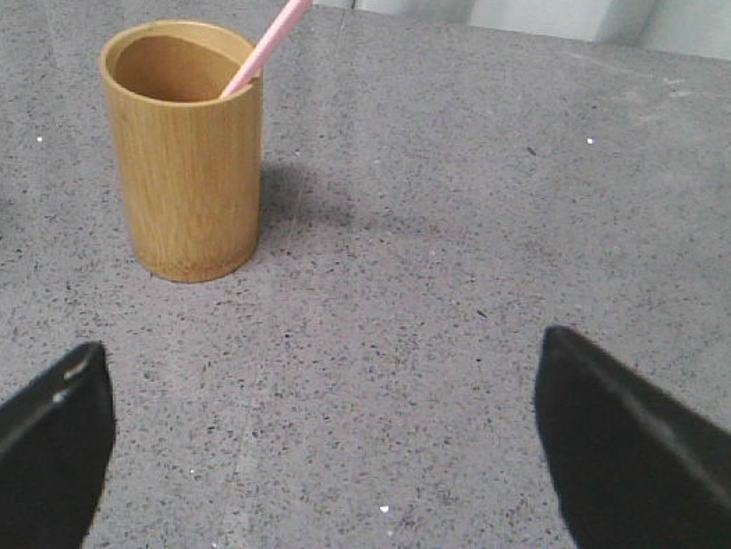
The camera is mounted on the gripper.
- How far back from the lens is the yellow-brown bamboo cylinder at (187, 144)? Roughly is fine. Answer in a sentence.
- In this image, the depth of the yellow-brown bamboo cylinder at (187, 144) is roughly 33cm.
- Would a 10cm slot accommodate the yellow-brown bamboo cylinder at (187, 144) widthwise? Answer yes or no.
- yes
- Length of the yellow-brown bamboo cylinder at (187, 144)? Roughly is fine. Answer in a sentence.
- The maximum extent of the yellow-brown bamboo cylinder at (187, 144) is roughly 15cm.
